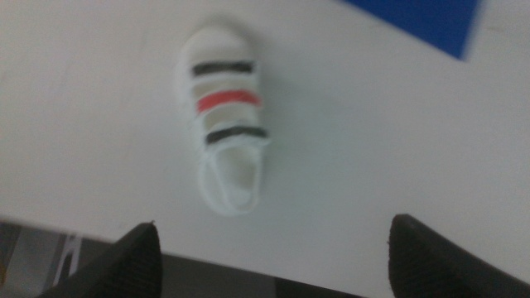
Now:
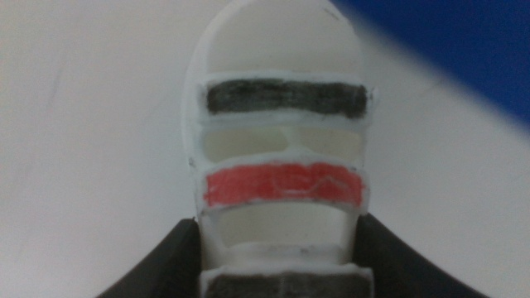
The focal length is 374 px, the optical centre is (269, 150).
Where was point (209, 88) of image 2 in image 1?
moved
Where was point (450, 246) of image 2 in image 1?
[414, 134]
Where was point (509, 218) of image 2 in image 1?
[448, 112]
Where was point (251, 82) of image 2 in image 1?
moved
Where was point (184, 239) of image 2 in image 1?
on the gripper
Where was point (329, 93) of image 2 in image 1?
moved
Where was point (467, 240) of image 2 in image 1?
[424, 129]
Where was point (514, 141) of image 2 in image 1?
[443, 58]
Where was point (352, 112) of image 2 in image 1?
moved
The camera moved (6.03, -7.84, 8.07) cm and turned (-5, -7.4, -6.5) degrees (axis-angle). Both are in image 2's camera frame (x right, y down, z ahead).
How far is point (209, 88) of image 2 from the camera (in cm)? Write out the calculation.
Match in image 1: it moved, so can't triangulate
Depth ≈ 9.1 cm
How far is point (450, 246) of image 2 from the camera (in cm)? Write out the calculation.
Match in image 1: (414, 134)
Lens distortion: small
Without the rotation = (414, 134) rotated by (5, 7.4, 6.5) degrees = (477, 120)
Parallax in y = 120 - 246 = -126 px
Pixels from centre = 120 - 150 = -30 px
Depth = (focal length × move down - pixels from centre × move ahead) / parallax = (374 × (-7.84) - (-30) × 8.07) / (-126) = (-2932.16 - (-242.1)) / (-126) = -2690.06 / (-126) = 21.3 cm
